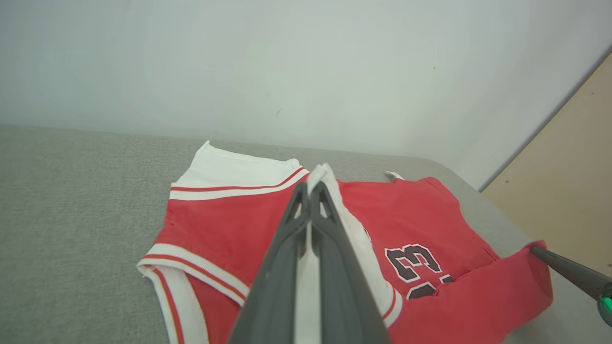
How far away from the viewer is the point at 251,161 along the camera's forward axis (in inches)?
12.84

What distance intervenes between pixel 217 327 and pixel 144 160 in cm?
20.9

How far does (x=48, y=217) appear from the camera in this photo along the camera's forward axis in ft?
0.574

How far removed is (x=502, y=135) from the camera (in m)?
0.932

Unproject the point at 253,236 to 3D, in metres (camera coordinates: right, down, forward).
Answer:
(-0.052, 0.053, 0.227)

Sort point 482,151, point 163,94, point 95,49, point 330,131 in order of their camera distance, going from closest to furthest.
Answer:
point 95,49
point 163,94
point 330,131
point 482,151

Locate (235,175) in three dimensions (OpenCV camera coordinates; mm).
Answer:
(-88, -9, 290)

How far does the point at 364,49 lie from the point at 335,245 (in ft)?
1.791

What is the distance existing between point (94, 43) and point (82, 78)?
62 mm

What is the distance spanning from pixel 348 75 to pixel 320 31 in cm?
11.8

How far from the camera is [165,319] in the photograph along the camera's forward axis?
15.3 cm

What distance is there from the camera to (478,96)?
0.729 metres

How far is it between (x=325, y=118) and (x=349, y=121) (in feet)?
0.242

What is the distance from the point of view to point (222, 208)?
240 mm

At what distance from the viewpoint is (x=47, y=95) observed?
1.143 ft

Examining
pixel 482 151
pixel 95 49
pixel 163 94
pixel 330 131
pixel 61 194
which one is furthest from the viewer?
pixel 482 151

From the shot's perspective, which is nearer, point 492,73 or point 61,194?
point 61,194

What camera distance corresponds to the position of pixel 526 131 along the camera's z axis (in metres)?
0.980

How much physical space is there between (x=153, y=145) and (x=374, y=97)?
50.5 cm

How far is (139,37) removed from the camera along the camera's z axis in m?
0.353

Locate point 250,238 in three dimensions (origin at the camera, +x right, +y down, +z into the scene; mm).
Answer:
(-54, 54, 224)

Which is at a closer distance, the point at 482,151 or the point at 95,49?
the point at 95,49

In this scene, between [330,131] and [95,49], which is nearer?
[95,49]
